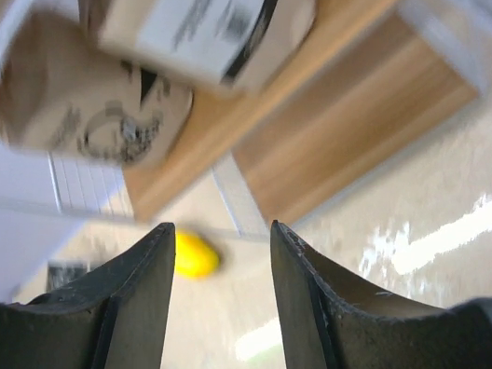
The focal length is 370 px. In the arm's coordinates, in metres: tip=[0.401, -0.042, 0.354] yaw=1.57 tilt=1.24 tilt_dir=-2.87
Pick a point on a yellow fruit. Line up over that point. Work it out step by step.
Yellow fruit: at (197, 259)
Spot straight below the gripper: (412, 263)
Offset right in the image ≈ -0.277 m
Offset up in the image ≈ 0.015 m
Image right, in the arm's axes = (cos(yaw), sin(yaw)) = (cos(1.57), sin(1.57)) = (0.001, 1.000)
Image up, in the arm's axes = (-sin(yaw), cos(yaw)) = (-1.000, 0.001)
Move = offset right * image right + offset up * image up = -0.277 * (0.001, 1.000) + 0.015 * (-1.000, 0.001) = (-0.015, -0.277) m
Target = tip + move = (0.401, -0.042) + (-0.015, -0.277) = (0.386, -0.319) m
Distance to move = sqrt((-0.015)^2 + (-0.277)^2) = 0.277 m
Lined up already (within 0.02 m)? 0.277 >= 0.02, so no
